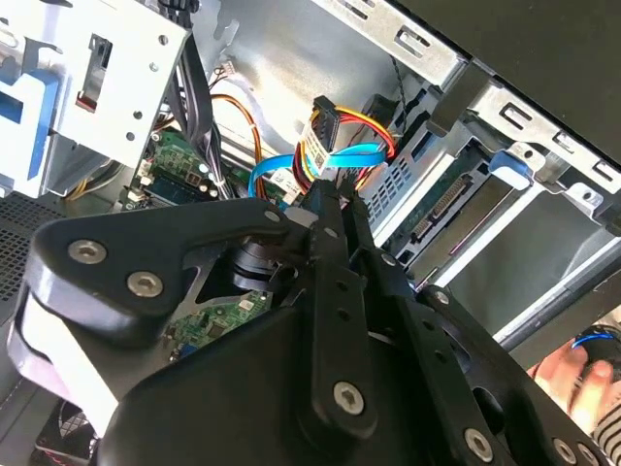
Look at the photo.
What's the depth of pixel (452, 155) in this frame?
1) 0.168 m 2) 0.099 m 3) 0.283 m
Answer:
1) 0.168 m
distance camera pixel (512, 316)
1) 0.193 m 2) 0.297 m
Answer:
1) 0.193 m
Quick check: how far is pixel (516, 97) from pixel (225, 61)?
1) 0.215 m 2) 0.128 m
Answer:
1) 0.215 m
